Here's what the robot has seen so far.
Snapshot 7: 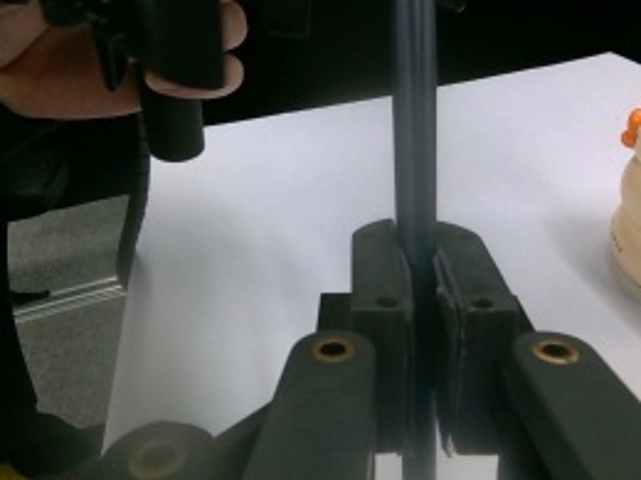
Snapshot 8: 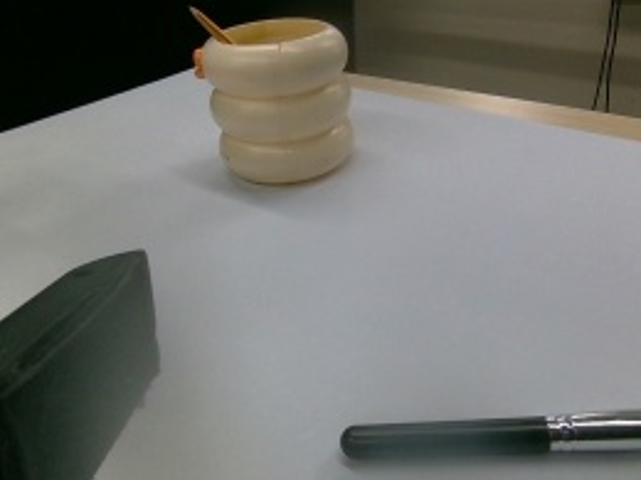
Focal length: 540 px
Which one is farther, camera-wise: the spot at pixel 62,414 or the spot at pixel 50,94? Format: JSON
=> {"estimate": "spot at pixel 50,94"}
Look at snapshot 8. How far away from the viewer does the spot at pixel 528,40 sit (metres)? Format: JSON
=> {"estimate_m": 1.424}
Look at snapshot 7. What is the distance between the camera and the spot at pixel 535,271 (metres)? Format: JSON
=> {"estimate_m": 0.310}
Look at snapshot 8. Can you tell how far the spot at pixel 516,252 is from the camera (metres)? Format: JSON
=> {"estimate_m": 0.290}
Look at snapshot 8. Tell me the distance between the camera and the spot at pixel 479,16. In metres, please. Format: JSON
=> {"estimate_m": 1.479}
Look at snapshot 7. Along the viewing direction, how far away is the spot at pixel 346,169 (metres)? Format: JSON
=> {"estimate_m": 0.436}
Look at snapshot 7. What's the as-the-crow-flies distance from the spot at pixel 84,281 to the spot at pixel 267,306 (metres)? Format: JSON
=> {"estimate_m": 1.382}
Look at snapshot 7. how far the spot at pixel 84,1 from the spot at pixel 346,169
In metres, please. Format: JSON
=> {"estimate_m": 0.321}
